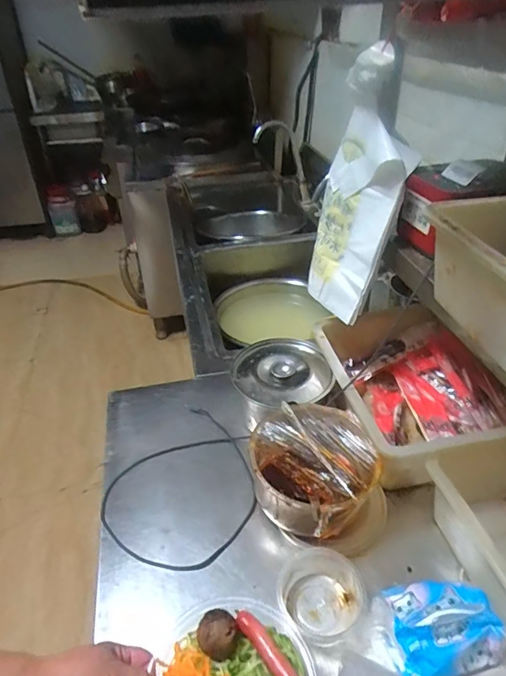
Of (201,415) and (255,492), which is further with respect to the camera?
(201,415)

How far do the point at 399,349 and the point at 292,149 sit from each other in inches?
65.10

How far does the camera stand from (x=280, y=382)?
785 mm

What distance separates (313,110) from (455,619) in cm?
199.2

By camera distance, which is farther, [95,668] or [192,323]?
[192,323]

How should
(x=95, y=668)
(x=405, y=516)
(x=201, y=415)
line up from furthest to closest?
(x=201, y=415), (x=405, y=516), (x=95, y=668)

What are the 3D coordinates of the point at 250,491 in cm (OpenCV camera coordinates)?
(-0.3, 23.3, 69.9)

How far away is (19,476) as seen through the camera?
1836 mm

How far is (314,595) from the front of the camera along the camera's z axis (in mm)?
587

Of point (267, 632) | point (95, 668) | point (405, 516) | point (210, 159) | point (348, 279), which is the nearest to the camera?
point (95, 668)

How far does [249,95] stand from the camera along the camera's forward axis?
2.447 meters

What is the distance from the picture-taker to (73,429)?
6.654 ft

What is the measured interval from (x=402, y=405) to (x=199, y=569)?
0.452 m

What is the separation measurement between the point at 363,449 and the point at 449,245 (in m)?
0.306

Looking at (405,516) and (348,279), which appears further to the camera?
(348,279)

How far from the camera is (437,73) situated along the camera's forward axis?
904mm

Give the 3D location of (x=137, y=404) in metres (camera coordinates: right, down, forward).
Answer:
(-0.221, 0.127, 0.877)

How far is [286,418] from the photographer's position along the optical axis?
69.7cm

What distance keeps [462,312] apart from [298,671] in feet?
1.375

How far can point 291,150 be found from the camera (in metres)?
2.275

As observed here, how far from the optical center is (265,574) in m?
0.593

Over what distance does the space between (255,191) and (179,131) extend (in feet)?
2.699

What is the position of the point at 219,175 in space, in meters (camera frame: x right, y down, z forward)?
(-0.144, -0.702, 1.986)
